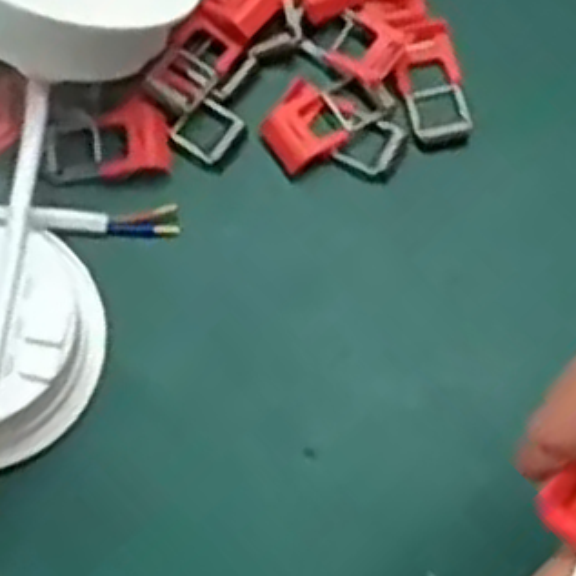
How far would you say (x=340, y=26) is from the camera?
14.96 inches

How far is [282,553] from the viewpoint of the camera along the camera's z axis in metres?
0.340

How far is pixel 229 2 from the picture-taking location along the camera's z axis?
37.1cm

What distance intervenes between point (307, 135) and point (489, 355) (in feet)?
0.260

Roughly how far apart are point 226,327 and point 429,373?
0.057 metres

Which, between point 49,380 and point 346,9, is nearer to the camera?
point 49,380

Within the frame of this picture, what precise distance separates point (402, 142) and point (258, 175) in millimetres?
42

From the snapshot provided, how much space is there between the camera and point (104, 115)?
14.26 inches

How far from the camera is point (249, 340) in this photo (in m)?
0.356

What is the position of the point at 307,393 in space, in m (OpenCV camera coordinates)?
(0.005, 0.029, 0.352)

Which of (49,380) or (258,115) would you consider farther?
(258,115)

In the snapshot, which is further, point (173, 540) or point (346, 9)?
point (346, 9)

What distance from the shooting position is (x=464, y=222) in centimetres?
36.2

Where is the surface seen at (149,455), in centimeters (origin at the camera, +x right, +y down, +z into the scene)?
(-3.7, 4.5, 34.6)

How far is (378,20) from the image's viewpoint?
37.6cm

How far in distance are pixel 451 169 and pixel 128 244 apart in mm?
93

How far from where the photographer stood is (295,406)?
0.351m

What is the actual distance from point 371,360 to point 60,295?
86 millimetres

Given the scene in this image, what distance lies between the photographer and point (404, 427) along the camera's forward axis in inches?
13.74

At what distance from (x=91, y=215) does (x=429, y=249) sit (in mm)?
95

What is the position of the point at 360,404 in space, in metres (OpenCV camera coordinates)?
(0.020, 0.031, 0.351)
